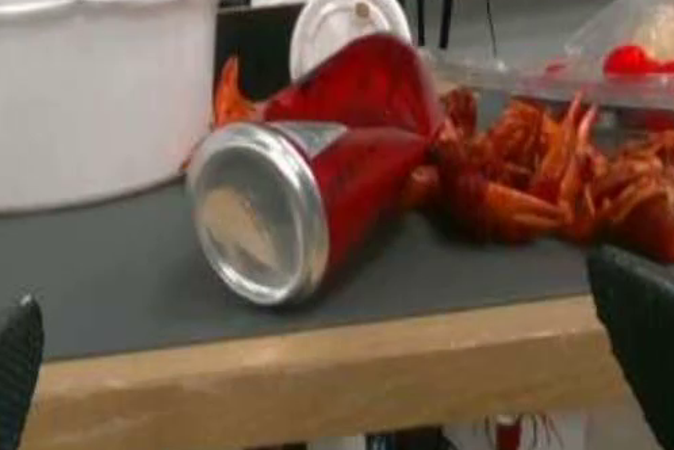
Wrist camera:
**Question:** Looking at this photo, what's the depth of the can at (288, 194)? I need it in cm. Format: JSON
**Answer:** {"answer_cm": 21.9}

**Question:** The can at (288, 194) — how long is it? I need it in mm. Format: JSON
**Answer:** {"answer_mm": 73}

